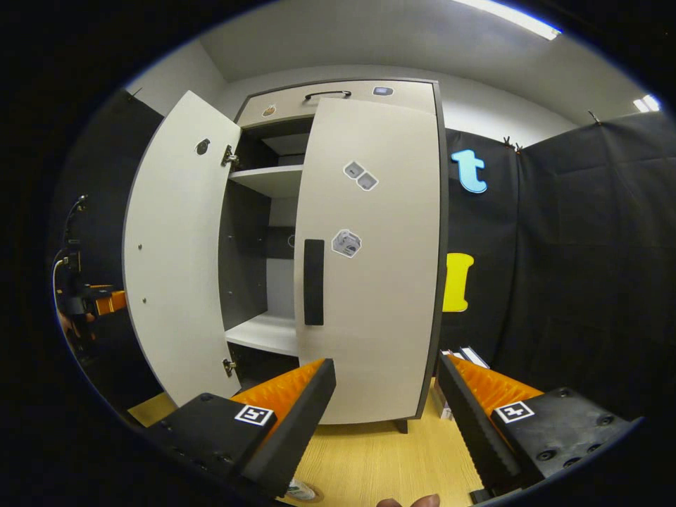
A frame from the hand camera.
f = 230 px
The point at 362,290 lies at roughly 15 in from the camera.
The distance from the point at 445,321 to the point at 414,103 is 40 in.
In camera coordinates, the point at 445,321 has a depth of 37 in.
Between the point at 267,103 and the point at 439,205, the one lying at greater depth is the point at 267,103.
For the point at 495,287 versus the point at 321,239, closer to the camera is the point at 321,239.
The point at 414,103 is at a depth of 16 in.
